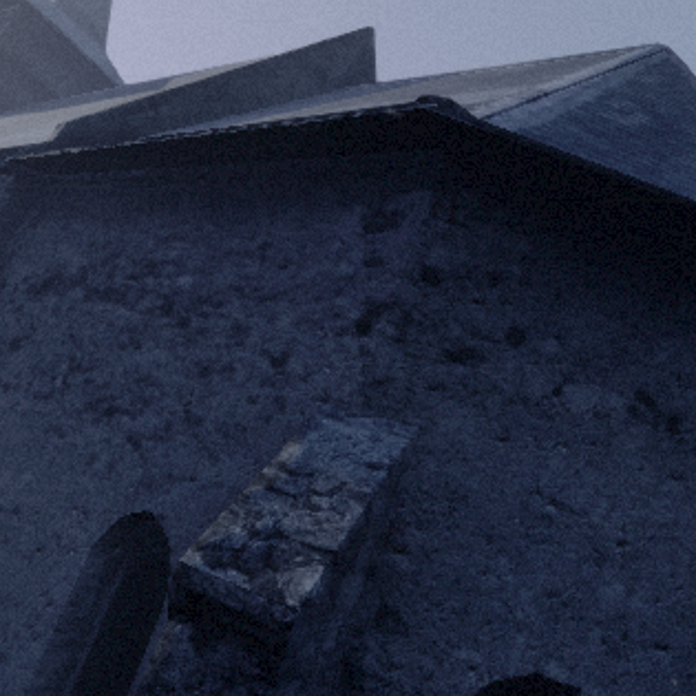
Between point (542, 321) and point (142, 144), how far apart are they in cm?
421

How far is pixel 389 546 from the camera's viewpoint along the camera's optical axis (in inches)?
180

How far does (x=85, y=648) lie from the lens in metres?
5.51

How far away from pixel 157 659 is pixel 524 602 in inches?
89.5

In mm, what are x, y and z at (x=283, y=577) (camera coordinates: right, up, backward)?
(-296, -1095, -3503)

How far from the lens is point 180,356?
6031mm

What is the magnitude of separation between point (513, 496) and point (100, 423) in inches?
141

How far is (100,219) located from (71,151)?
77cm

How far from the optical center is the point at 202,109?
35.3ft

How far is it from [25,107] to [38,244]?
578 inches

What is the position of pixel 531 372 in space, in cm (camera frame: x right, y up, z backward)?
(130, -16, -492)

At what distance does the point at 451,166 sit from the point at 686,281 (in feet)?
6.46

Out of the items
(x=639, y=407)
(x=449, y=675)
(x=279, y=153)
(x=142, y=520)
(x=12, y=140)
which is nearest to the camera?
(x=449, y=675)

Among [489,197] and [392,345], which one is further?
[489,197]

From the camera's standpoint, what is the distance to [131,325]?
6.61m

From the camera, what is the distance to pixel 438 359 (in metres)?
4.90

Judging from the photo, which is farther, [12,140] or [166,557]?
[12,140]

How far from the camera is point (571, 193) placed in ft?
17.0

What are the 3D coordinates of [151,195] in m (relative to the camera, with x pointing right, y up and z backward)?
(-2.03, 1.62, -7.45)

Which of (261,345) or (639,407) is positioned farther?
(261,345)

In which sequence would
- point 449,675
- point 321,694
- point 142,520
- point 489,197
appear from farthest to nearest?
point 142,520 → point 489,197 → point 449,675 → point 321,694

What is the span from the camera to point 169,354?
6123 millimetres

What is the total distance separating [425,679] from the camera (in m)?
4.40
